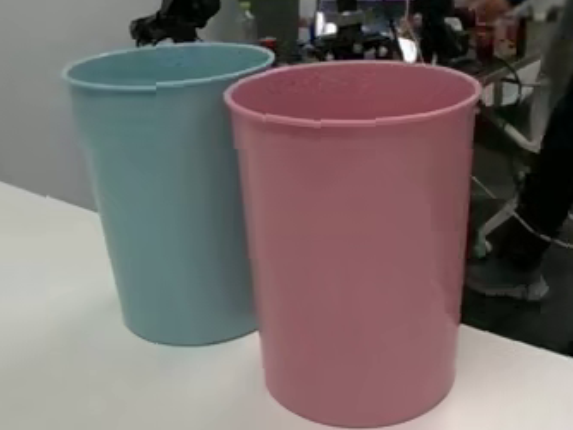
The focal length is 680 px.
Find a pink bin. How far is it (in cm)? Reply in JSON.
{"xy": [354, 242], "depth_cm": 40.2}
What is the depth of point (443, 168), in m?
0.40
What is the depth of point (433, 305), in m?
0.44
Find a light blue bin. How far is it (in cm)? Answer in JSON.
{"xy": [167, 206], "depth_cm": 50.8}
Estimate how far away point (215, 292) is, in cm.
55.2
